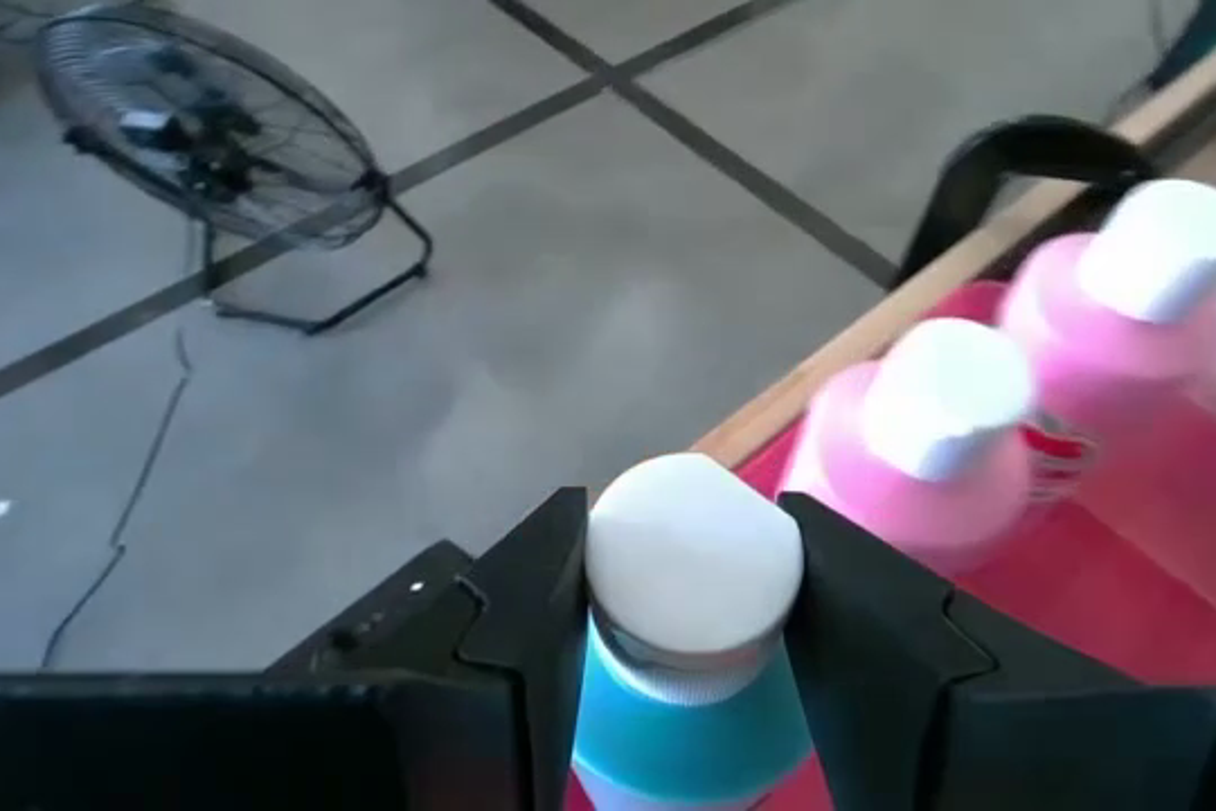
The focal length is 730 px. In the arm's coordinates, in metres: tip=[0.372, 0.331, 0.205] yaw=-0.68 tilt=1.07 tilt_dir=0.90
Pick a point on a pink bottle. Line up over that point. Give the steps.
Pink bottle: at (910, 453)
Spot straight below the gripper: (684, 539)
Offset right in the image: about 0.047 m
Offset up in the image: about 0.031 m
Image right, in the arm's axes = (cos(yaw), sin(yaw)) = (cos(-0.68), sin(-0.68)) = (0.778, -0.629)
Image up, in the arm's axes = (-sin(yaw), cos(yaw)) = (0.629, 0.778)
Move = offset right * image right + offset up * image up = 0.047 * (0.778, -0.629) + 0.031 * (0.629, 0.778) = (0.056, -0.005) m
New position = tip + move = (0.372, 0.331) + (0.056, -0.005) = (0.428, 0.326) m
Distance to move = sqrt(0.056^2 + (-0.005)^2) = 0.056 m
Lined up before moving (within 0.02 m)? 0.056 >= 0.02, so no
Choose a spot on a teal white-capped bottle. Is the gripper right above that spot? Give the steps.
Teal white-capped bottle: at (690, 742)
Spot straight below the gripper: (684, 539)
Offset right in the image: about 0.000 m
Offset up in the image: about -0.027 m
Image right, in the arm's axes = (cos(yaw), sin(yaw)) = (cos(-0.68), sin(-0.68)) = (0.778, -0.629)
Image up, in the arm's axes = (-sin(yaw), cos(yaw)) = (0.629, 0.778)
Move = offset right * image right + offset up * image up = 0.000 * (0.778, -0.629) + (-0.027) * (0.629, 0.778) = (-0.017, -0.021) m
New position = tip + move = (0.372, 0.331) + (-0.017, -0.021) = (0.355, 0.310) m
Distance to move = sqrt((-0.017)^2 + (-0.021)^2) = 0.027 m
Lined up (within 0.02 m)? 0.027 >= 0.02, so no
